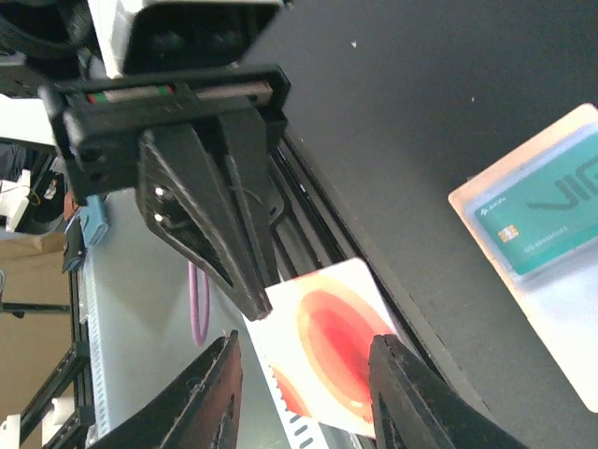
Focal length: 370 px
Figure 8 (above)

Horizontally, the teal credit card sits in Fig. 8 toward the right.
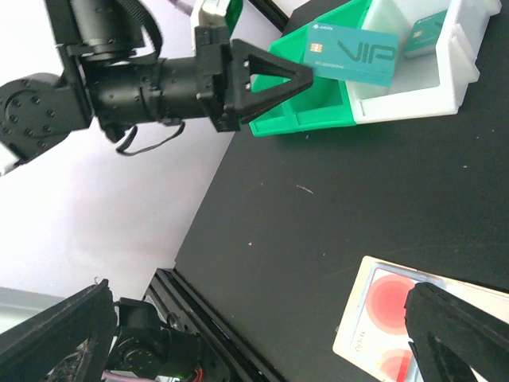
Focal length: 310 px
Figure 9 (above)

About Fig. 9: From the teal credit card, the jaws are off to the left as seen in the photo.
